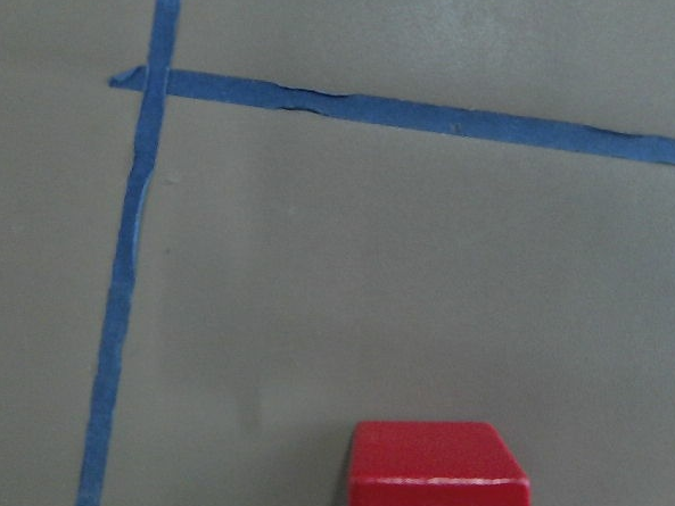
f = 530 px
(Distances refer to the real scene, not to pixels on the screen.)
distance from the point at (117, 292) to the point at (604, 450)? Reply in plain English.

I'd say 0.191m.

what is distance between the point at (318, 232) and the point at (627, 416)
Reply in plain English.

Somewhere around 0.131m.

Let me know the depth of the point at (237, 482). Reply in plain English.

Roughly 0.200m from the viewpoint.

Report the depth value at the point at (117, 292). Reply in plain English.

Approximately 0.204m.

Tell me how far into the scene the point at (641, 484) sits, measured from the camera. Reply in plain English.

Roughly 0.188m.

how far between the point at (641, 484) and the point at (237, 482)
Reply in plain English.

Estimated: 0.149m.

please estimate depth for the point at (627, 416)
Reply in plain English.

Roughly 0.188m.

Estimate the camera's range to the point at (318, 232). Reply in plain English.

0.198m or so.

